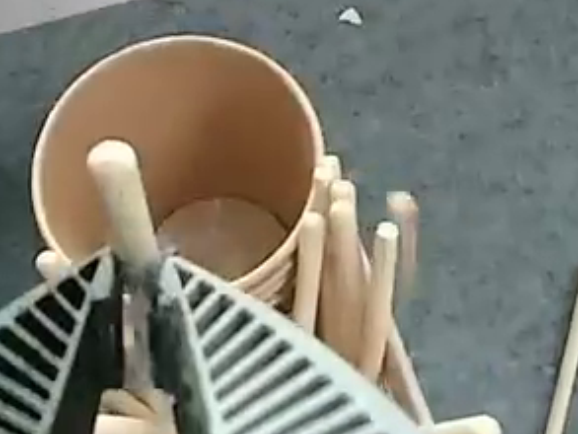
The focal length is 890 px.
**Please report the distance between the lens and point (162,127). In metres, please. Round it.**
0.25

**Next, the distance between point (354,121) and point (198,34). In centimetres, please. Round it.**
10

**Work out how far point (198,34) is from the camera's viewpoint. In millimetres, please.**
462

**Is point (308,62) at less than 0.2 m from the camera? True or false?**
False.

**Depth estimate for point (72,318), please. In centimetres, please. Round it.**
11

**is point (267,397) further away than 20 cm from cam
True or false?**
False.

